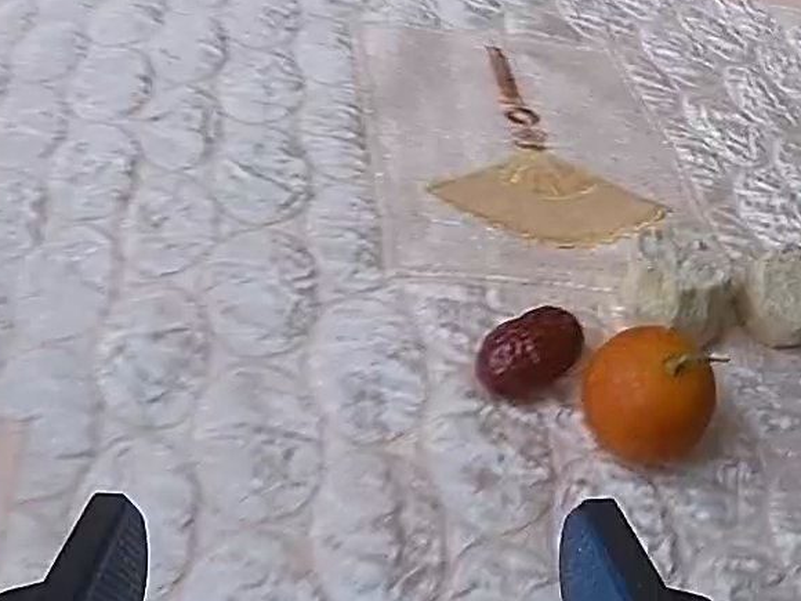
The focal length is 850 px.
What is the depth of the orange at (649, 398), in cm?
19.9
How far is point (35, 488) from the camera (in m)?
0.187
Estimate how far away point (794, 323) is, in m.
0.214
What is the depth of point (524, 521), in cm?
18.8
